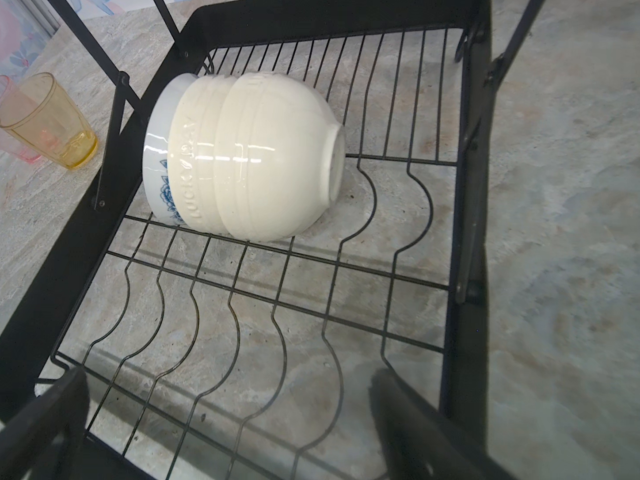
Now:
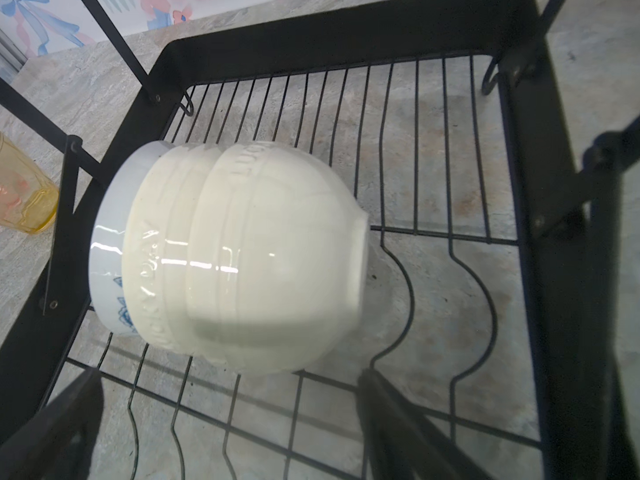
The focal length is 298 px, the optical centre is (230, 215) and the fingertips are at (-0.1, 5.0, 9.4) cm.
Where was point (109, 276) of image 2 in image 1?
[156, 171]
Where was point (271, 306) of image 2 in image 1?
[270, 184]
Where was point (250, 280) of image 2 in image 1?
[256, 166]
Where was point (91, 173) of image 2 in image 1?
[133, 106]
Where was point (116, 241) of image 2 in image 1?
[162, 145]
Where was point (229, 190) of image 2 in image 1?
[242, 101]
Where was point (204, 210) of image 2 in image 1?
[225, 115]
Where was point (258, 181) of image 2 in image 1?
[263, 95]
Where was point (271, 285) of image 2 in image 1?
[271, 170]
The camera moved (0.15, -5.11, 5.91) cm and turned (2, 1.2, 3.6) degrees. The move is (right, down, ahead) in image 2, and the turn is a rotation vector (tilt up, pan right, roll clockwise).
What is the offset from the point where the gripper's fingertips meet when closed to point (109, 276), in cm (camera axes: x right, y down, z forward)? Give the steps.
In image 1: (156, 171)
Lens distortion: small, but non-square pixels can throw off triangulation
Depth: about 14.1 cm
Right of the camera: about -5.7 cm
Down from the camera: about 2.7 cm
From the fingertips = (right, down, depth) - fingertips = (-5.7, 2.7, 14.1) - (-0.1, 5.0, 9.4) = (-5.6, -2.3, 4.7) cm
Between the fingers? no
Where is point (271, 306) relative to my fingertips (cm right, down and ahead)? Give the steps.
In image 1: (270, 184)
Lens distortion: small
With the camera's turn undone = (270, 184) rotated by (-2, -1.2, -3.6) degrees = (262, 192)
Parallax in y = 192 - 306 = -114 px
Pixels from centre = 192 - 215 = -23 px
Depth = (focal length * move down - pixels from centre * move ahead) / parallax = (298 * (-5.11) - (-23) * 5.91) / (-114) = (-1522.78 - (-135.93)) / (-114) = -1386.85 / (-114) = 12.2 cm
Right of the camera: about 1.7 cm
Down from the camera: about 3.5 cm
From the fingertips = (right, down, depth) - fingertips = (1.7, 3.5, 12.2) - (-0.1, 5.0, 9.4) = (1.8, -1.5, 2.8) cm
Between the fingers? no
